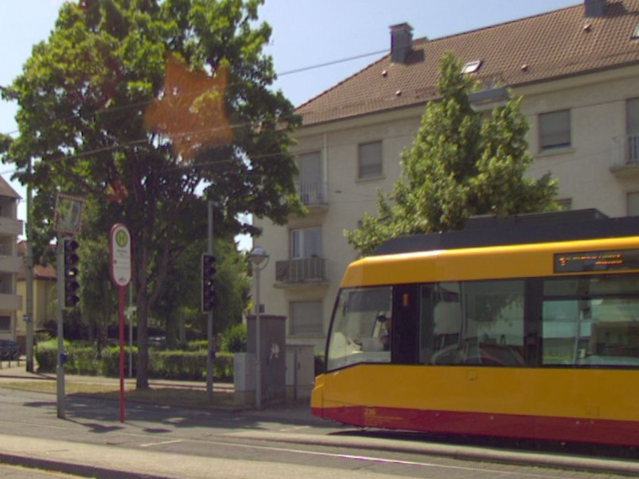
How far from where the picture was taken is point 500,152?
18.7 metres

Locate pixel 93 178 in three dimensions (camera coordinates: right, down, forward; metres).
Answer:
(-7.14, -1.94, 26.20)

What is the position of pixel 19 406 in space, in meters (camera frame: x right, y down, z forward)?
(-7.31, 3.96, 19.51)

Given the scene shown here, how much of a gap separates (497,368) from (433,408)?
1.11 metres

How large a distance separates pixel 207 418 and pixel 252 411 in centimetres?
196

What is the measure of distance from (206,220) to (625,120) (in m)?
13.9

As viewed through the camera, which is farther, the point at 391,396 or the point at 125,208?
the point at 125,208

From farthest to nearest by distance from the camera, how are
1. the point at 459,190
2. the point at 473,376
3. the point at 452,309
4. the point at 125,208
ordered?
the point at 125,208 → the point at 459,190 → the point at 452,309 → the point at 473,376

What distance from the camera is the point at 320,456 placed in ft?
36.5

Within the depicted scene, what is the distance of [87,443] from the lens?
39.6 ft

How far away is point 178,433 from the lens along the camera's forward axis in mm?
13530

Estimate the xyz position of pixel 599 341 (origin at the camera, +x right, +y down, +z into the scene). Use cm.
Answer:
(367, 138, 1238)

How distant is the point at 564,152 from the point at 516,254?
59.0 ft

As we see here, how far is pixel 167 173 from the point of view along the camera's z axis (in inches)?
890

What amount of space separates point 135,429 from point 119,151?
36.2 ft

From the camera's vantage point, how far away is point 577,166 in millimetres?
29751

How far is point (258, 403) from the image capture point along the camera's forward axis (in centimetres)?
1912

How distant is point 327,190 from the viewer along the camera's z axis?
1338 inches

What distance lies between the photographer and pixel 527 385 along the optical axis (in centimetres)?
1258

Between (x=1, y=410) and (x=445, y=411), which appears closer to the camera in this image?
(x=445, y=411)

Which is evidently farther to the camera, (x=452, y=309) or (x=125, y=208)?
(x=125, y=208)

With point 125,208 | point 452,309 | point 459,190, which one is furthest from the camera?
point 125,208

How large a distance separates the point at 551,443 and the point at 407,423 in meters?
1.99
